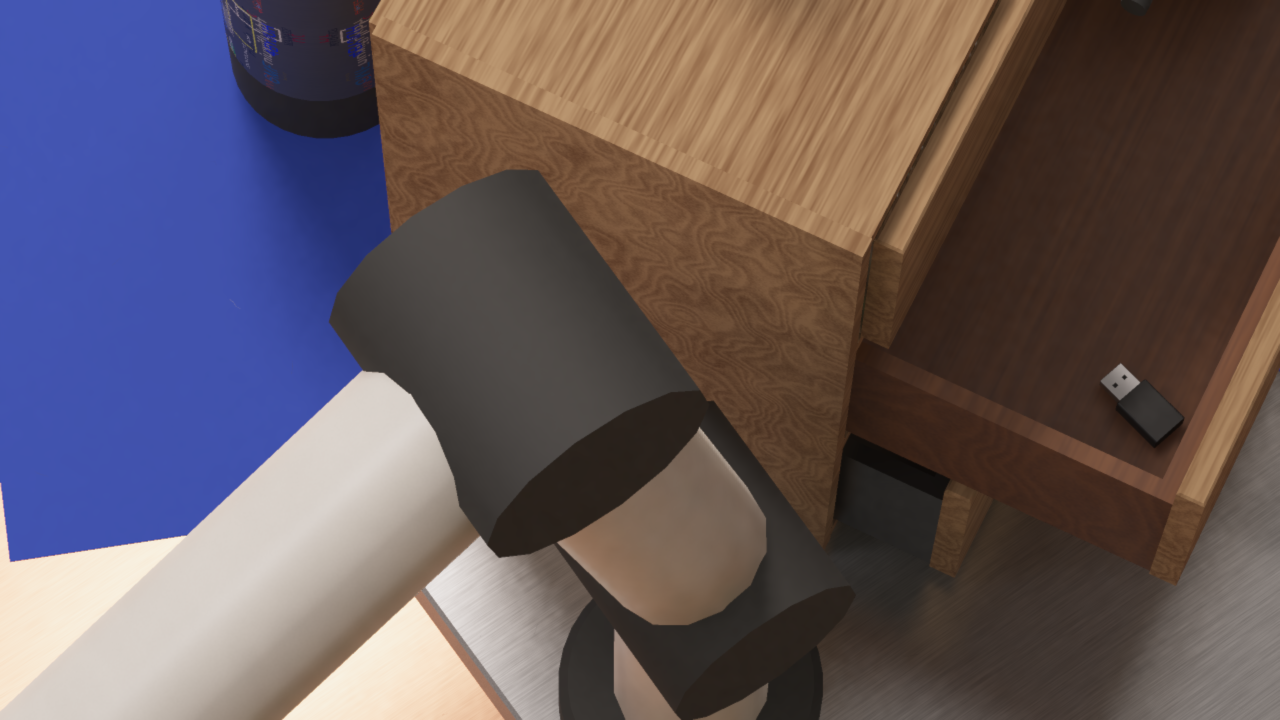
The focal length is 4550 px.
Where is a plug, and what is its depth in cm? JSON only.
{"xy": [1142, 405], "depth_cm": 187.0}
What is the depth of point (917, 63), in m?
1.702
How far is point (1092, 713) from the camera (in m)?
1.953
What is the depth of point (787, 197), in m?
1.681
